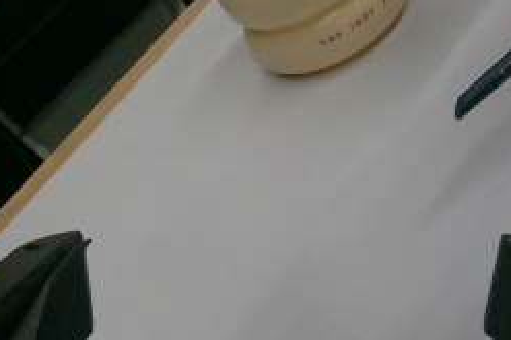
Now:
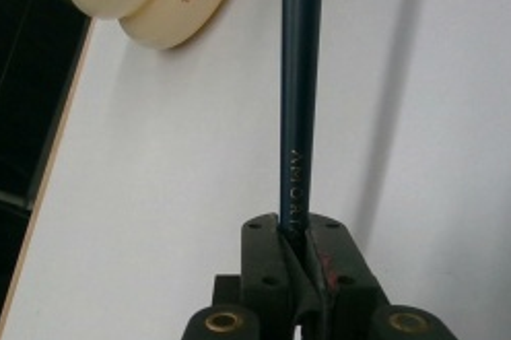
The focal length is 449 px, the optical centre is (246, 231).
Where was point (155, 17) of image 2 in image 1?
[287, 43]
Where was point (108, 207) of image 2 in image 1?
[155, 185]
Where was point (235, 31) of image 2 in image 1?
[354, 90]
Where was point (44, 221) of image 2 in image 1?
[72, 168]
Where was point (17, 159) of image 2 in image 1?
[32, 90]
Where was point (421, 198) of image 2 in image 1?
hidden
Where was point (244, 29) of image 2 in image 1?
[363, 92]
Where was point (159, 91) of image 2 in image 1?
[251, 105]
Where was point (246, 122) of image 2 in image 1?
[340, 174]
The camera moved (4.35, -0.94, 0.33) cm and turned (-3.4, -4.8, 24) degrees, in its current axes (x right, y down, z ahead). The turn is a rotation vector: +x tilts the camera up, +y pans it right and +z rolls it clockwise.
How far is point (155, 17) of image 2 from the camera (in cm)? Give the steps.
Same point in image 1: (287, 43)
Lens distortion: small
With the camera's turn undone = (287, 43) rotated by (3.4, 4.8, -24) degrees = (237, 2)
Parallax in x = 237 - 155 = 82 px
Pixels from centre = 237 - 246 = -9 px
Depth = (focal length * move right - pixels from centre * move ahead) / parallax = (449 * 4.35 - (-9) * 0.33) / 82 = (1953.15 - (-2.97)) / 82 = 1956.12 / 82 = 23.9 cm
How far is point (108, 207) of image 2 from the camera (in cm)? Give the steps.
Same point in image 1: (155, 185)
Lens distortion: small
With the camera's turn undone = (155, 185) rotated by (3.4, 4.8, -24) degrees = (176, 193)
Parallax in x = 176 - 108 = 68 px
Pixels from centre = 176 - 246 = -70 px
Depth = (focal length * move right - pixels from centre * move ahead) / parallax = (449 * 4.35 - (-70) * 0.33) / 68 = (1953.15 - (-23.1)) / 68 = 1976.25 / 68 = 29.1 cm
